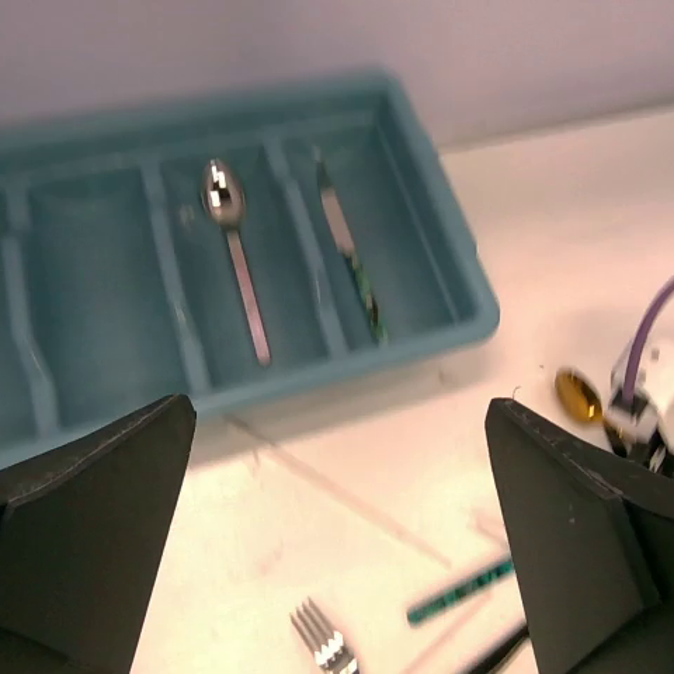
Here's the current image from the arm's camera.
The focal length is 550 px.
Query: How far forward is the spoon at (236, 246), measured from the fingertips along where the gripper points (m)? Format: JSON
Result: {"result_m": 0.344}
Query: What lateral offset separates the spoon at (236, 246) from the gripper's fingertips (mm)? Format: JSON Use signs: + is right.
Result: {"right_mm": -120}
